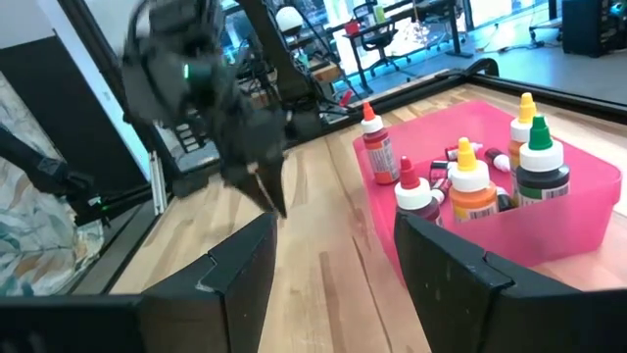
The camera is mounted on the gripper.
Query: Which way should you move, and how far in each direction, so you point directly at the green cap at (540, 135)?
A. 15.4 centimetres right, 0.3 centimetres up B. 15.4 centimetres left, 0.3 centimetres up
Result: A. 15.4 centimetres right, 0.3 centimetres up
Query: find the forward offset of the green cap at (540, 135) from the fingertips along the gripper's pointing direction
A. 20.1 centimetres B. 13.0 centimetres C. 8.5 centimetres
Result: B. 13.0 centimetres
